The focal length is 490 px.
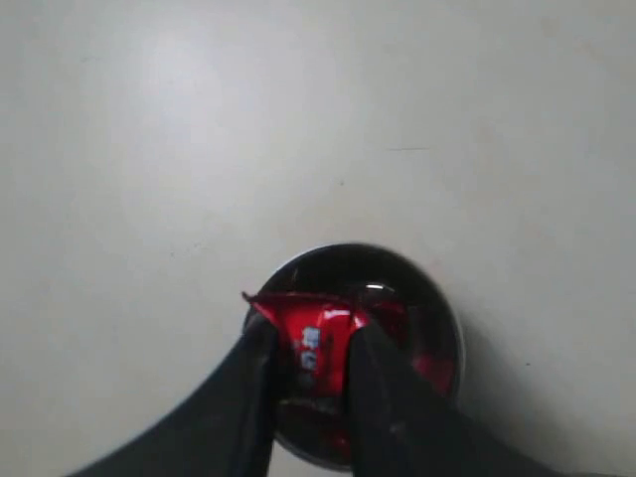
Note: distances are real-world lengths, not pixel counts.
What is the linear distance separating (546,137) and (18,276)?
272 mm

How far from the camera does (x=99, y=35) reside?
0.283 metres

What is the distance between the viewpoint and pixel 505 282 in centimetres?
21.3

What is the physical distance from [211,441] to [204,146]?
0.674 feet

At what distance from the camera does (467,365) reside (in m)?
0.210

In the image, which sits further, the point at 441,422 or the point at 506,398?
the point at 506,398

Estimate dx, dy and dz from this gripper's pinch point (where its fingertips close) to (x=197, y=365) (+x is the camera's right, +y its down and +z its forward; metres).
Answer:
(-0.056, 0.038, 0.112)

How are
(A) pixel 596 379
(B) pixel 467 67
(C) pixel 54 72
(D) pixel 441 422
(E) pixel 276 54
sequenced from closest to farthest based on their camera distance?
(D) pixel 441 422 < (A) pixel 596 379 < (B) pixel 467 67 < (E) pixel 276 54 < (C) pixel 54 72

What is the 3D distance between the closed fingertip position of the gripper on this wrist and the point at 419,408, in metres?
0.047

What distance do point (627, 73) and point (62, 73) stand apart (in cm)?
29.1

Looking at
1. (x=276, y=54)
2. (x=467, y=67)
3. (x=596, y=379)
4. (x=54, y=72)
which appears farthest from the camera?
(x=54, y=72)

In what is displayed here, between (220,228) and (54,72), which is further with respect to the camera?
(54,72)

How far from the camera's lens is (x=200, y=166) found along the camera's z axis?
25.3 cm

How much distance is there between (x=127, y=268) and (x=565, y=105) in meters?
0.224

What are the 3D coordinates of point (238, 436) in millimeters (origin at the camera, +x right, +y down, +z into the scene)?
(-11, 30, 67)

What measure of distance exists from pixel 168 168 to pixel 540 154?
18.1 centimetres

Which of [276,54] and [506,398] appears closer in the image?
[506,398]

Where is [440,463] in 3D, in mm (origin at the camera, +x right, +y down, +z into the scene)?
(15, 30, 61)

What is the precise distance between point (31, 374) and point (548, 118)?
10.96 inches

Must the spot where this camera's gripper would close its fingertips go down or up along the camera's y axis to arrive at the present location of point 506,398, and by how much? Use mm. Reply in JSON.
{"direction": "down", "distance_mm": 43}

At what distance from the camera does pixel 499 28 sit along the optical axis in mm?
237

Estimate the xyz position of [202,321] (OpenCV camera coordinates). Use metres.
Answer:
(-0.055, 0.050, 0.236)

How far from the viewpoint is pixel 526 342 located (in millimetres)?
207

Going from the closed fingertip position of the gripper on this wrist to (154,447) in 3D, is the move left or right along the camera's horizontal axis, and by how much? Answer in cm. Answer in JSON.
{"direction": "left", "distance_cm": 2.1}

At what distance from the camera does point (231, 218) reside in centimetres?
24.4

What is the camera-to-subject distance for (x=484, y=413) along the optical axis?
205 mm

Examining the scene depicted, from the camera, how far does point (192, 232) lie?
247 millimetres
